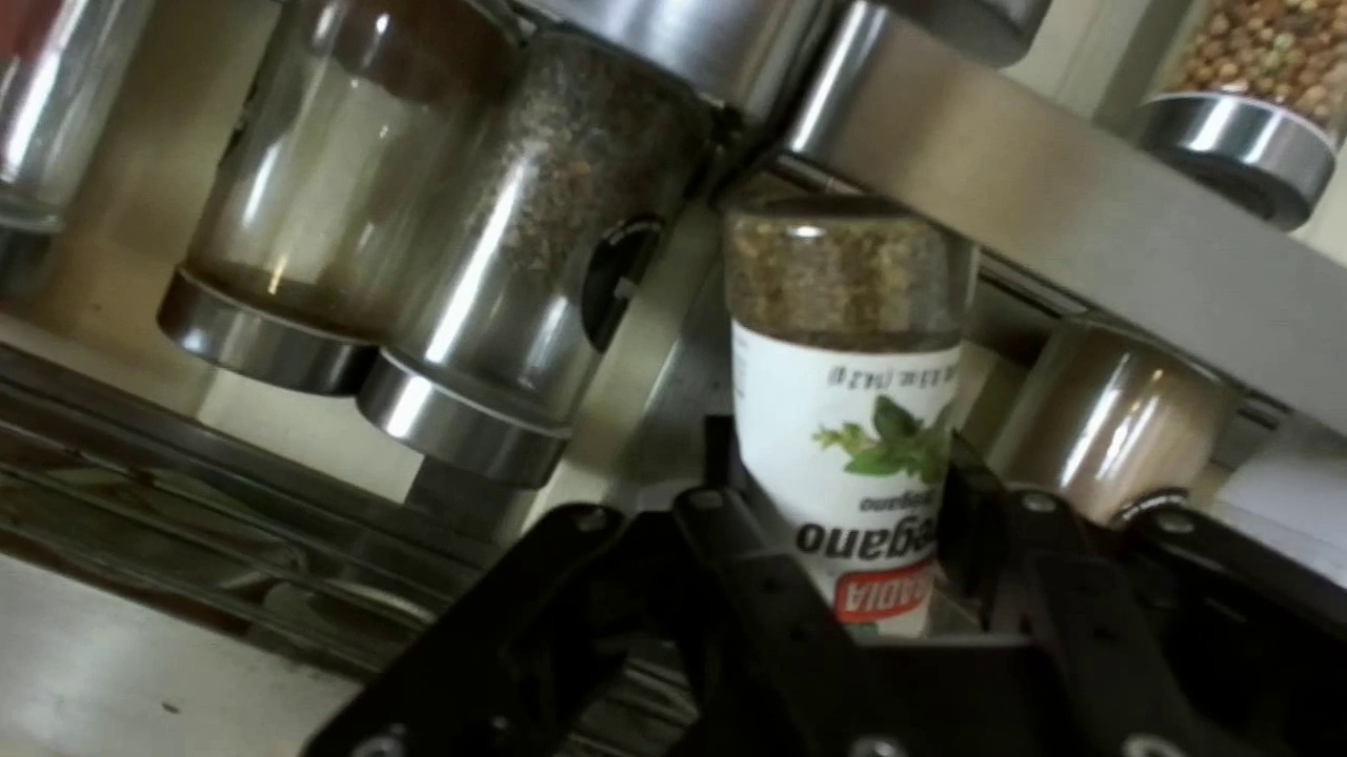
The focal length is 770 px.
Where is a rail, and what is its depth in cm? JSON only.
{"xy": [1104, 216], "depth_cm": 12.2}
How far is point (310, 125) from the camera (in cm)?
14.9
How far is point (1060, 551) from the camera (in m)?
0.110
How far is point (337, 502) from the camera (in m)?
0.191
